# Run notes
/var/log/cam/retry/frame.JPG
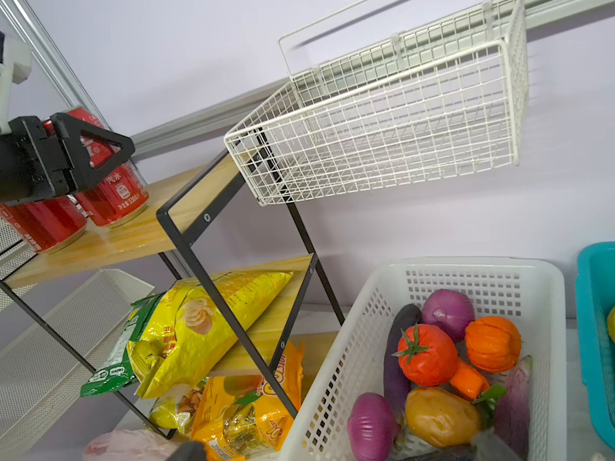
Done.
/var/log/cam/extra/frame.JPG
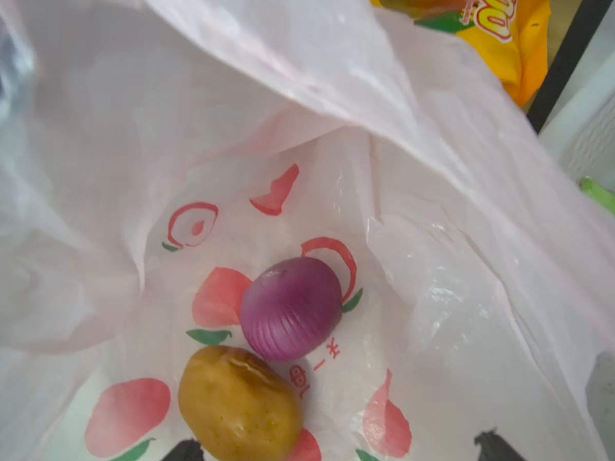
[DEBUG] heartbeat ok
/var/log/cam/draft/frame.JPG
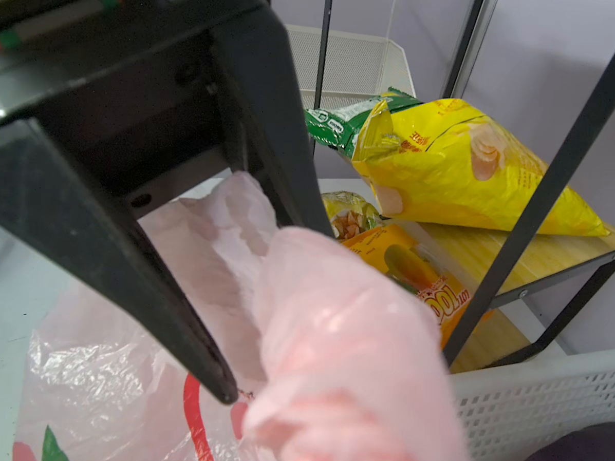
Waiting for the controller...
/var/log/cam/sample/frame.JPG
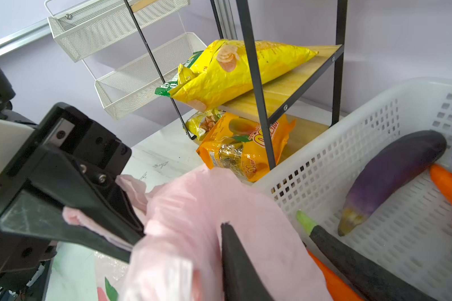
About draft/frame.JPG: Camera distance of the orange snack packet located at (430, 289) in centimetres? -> The orange snack packet located at (430, 289) sits about 36.7 cm away.
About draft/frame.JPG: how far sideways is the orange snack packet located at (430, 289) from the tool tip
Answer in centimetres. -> Approximately 10.4 cm right.
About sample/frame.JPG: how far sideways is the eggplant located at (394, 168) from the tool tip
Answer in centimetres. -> It's 27.9 cm right.
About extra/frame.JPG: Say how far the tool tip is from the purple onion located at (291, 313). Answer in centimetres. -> That's about 13.4 cm.
